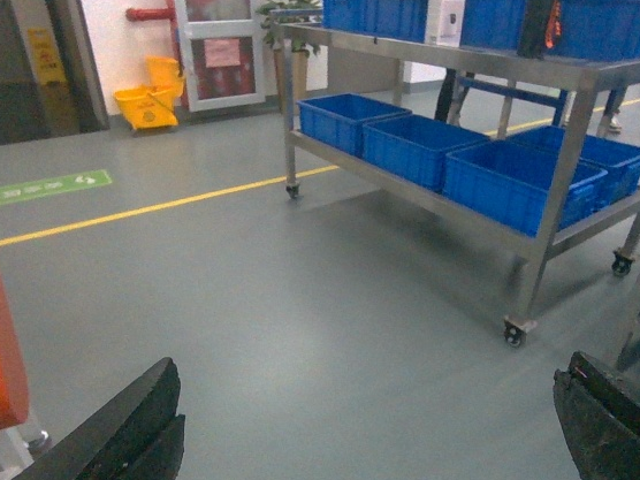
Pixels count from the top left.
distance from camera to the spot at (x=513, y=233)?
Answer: Approx. 1473 mm.
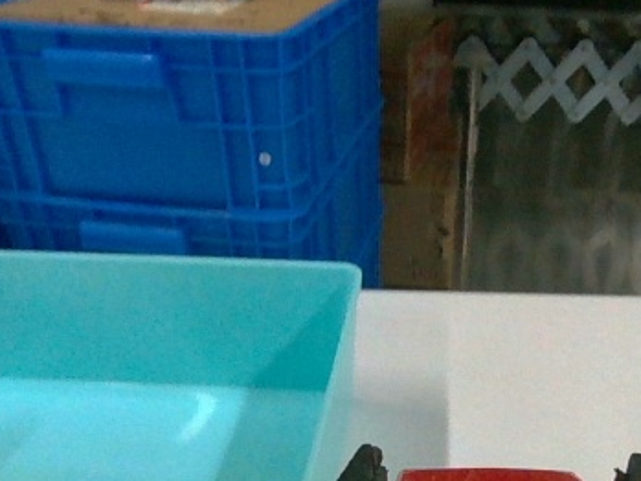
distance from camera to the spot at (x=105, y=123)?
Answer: Approx. 703 mm.
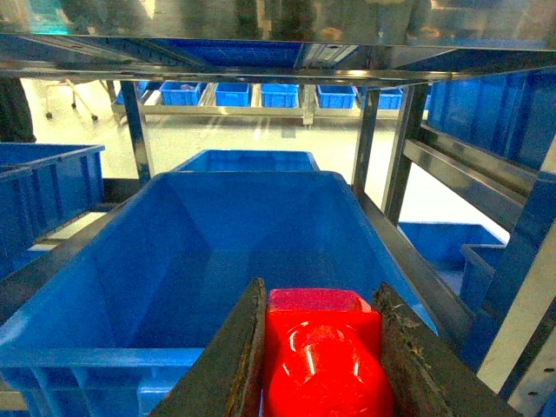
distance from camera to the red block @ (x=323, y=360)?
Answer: Approx. 74 mm.
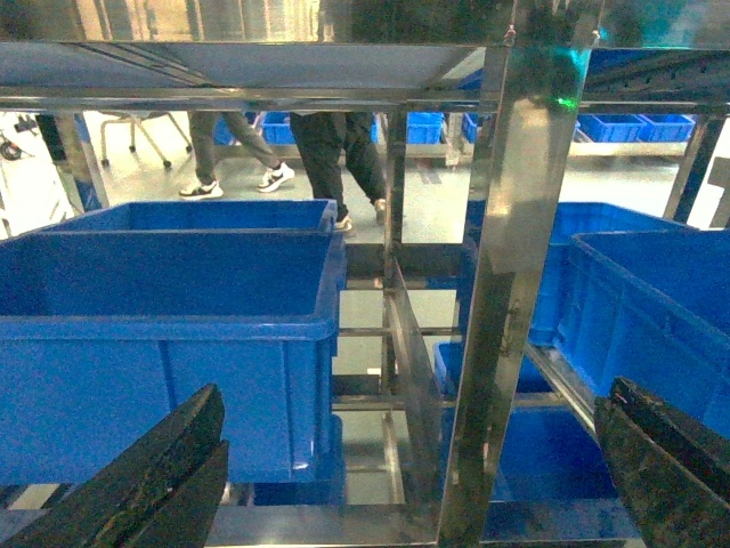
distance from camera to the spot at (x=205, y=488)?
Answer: Approx. 89 mm.
